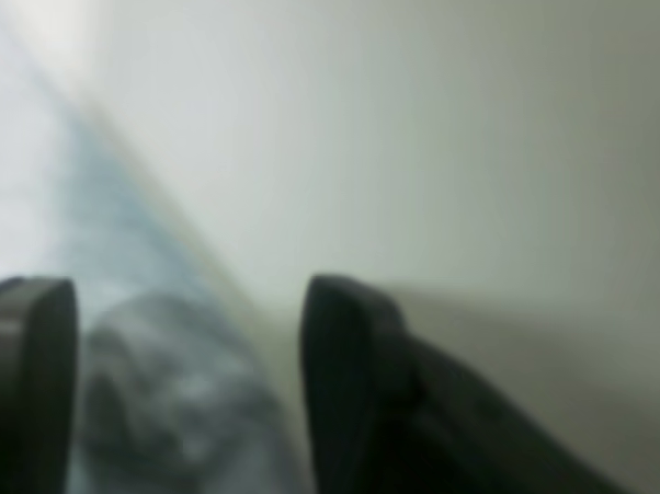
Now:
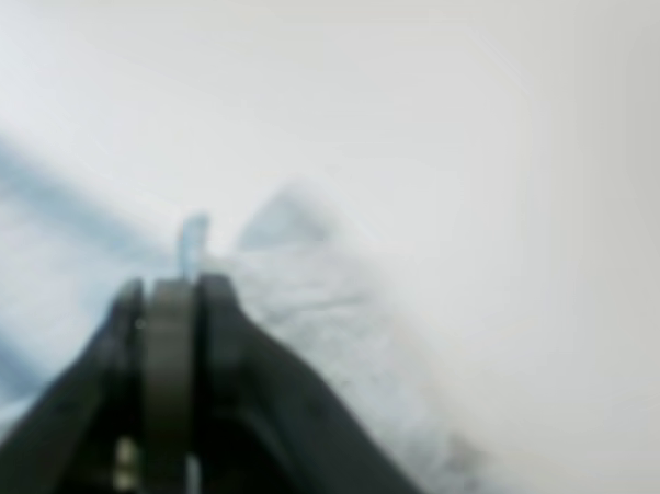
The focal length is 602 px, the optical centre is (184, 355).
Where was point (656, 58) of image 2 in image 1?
out of view
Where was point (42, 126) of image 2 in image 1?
out of view
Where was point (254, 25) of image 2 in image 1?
out of view
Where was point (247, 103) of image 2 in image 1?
out of view
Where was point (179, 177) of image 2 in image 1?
out of view
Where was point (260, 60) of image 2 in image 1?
out of view
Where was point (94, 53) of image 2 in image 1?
out of view
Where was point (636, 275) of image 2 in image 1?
out of view
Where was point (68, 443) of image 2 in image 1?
on the gripper
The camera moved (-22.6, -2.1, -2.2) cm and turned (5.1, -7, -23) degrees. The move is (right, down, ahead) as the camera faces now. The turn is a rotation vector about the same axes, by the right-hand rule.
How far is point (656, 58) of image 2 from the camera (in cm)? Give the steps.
Match in image 1: out of view, so can't triangulate
Estimated depth: about 19.1 cm
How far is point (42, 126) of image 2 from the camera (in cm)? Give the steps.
Match in image 1: out of view, so can't triangulate
Estimated depth: about 26.7 cm
